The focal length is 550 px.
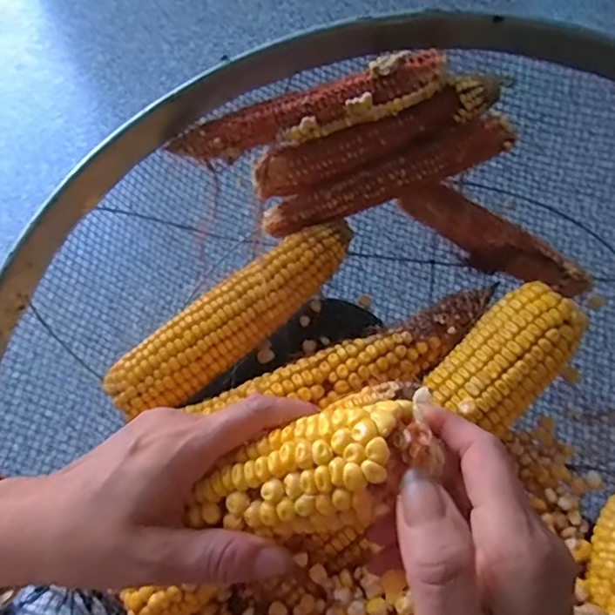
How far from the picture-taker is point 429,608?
0.169 metres

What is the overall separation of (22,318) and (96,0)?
0.961 meters

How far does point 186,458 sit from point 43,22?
1.090 metres

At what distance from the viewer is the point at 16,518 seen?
0.227 m

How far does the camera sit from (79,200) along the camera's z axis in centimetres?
35.1

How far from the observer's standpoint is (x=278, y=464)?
0.226m

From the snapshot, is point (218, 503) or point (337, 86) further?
point (337, 86)

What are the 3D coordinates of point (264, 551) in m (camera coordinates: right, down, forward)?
(-0.018, 0.101, 0.228)

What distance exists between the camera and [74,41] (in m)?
1.020

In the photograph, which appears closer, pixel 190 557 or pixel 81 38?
pixel 190 557

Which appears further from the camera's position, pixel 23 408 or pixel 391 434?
pixel 23 408

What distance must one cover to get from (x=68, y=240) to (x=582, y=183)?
1.122 feet

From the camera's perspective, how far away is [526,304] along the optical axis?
1.074 ft

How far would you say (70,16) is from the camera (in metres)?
1.042

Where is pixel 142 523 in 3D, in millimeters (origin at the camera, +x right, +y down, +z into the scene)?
(-66, 86, 220)

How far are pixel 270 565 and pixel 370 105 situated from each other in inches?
10.43

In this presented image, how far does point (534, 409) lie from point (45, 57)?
1.037 meters

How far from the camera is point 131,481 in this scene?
224 millimetres

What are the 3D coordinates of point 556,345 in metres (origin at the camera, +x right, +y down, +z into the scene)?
(0.144, 0.022, 0.320)

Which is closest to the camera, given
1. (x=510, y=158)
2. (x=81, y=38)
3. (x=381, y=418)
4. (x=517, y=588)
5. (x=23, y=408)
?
(x=517, y=588)

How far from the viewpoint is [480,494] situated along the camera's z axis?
205 millimetres

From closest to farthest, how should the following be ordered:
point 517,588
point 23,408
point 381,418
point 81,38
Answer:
point 517,588
point 381,418
point 23,408
point 81,38

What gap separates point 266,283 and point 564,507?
8.89 inches
